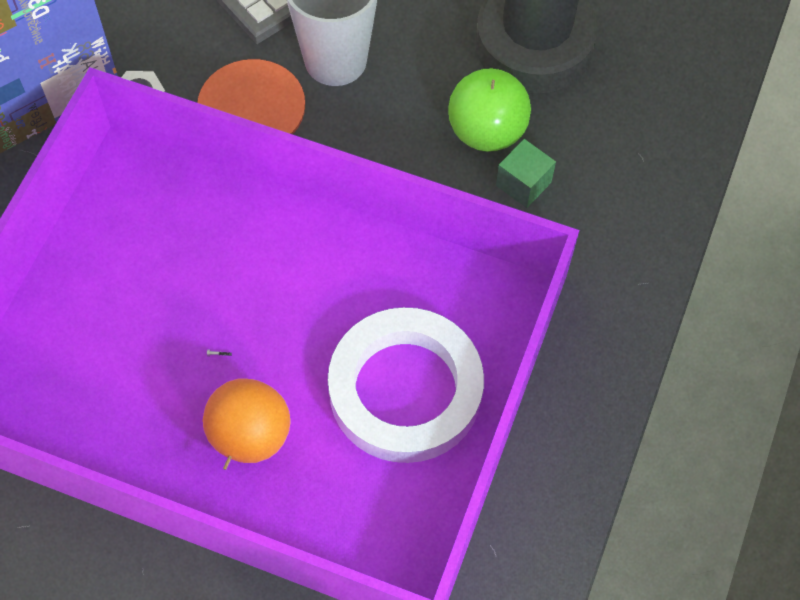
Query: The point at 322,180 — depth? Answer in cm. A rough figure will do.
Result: I'd say 103 centimetres.
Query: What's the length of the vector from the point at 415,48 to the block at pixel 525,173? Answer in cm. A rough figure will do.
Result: Estimated: 17 centimetres.
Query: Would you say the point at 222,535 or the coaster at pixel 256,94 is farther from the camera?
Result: The farther one is the coaster at pixel 256,94.
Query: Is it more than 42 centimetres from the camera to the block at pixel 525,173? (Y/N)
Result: Y
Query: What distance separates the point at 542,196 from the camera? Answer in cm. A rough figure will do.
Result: About 106 centimetres.
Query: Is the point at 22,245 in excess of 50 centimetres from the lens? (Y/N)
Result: Y
